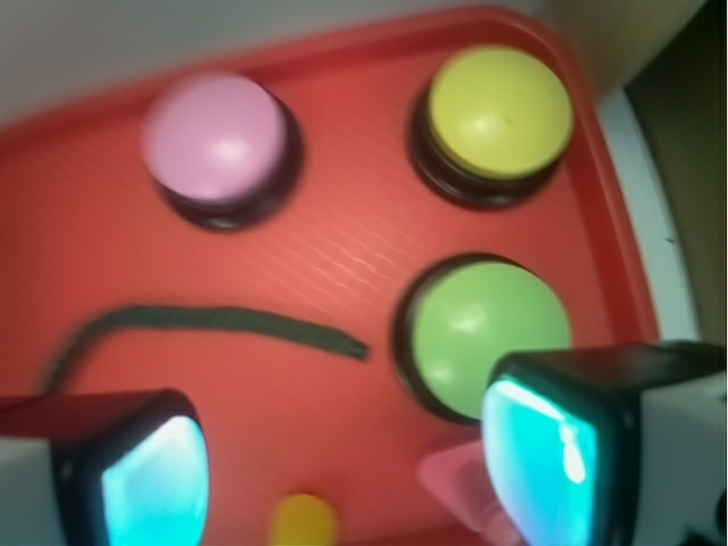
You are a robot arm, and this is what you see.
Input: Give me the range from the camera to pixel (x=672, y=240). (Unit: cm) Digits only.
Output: 21.3
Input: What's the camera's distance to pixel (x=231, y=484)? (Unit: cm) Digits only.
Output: 19.9
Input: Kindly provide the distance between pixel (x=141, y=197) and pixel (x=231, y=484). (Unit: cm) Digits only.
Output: 17.3
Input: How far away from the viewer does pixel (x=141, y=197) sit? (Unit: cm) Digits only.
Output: 22.2
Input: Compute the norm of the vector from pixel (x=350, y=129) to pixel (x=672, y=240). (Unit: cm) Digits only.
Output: 20.8
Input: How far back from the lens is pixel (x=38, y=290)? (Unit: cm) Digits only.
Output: 21.7
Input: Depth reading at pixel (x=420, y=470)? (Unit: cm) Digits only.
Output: 19.6
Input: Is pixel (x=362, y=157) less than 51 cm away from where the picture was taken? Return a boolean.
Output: true
